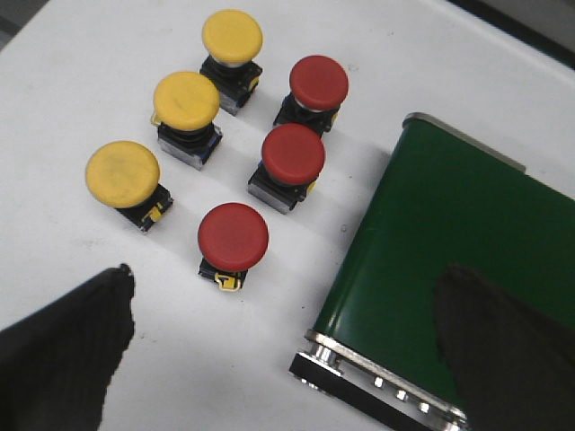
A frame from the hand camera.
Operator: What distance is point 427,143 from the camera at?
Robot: 28.0 cm
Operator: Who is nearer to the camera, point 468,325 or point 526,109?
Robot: point 468,325
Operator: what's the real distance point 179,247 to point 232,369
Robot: 8.8 cm
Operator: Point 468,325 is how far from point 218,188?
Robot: 24.8 cm
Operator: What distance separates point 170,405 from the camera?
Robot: 27.5 cm
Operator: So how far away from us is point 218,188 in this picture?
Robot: 32.1 cm
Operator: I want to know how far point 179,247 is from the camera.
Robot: 30.4 cm
